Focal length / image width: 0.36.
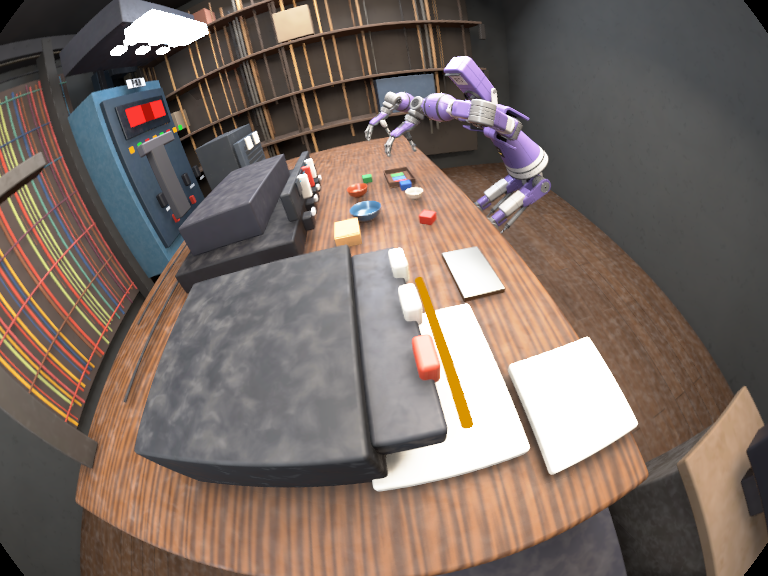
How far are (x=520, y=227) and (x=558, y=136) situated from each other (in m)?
1.219

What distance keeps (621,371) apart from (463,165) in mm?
3118

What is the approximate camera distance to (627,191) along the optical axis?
154.0 centimetres

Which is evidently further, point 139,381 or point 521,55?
point 521,55

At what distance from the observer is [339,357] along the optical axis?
0.390 m

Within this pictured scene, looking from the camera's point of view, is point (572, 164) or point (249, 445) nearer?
point (249, 445)

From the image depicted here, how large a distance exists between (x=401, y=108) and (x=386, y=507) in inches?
62.99

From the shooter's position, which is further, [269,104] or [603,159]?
[269,104]

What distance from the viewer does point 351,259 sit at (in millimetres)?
608

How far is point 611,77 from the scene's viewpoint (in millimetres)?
1192

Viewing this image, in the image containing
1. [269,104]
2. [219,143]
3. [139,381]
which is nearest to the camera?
[139,381]

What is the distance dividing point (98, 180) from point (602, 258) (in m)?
4.223

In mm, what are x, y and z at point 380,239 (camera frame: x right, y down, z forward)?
(-12, -170, 963)

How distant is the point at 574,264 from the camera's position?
1742mm

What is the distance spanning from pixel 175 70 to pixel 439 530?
407.3cm

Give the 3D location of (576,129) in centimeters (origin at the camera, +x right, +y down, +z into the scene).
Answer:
(182.3, -150.1, 188.1)

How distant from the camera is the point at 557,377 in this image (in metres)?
0.455

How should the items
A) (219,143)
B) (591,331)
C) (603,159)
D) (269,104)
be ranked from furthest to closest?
1. (269,104)
2. (603,159)
3. (219,143)
4. (591,331)

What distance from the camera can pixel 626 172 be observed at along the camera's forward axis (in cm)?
148.4

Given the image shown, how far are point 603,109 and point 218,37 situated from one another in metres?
3.820

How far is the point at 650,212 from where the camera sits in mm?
1354

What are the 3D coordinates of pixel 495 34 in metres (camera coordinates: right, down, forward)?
(1.345, -3.059, 2.158)

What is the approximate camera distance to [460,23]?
1.829m
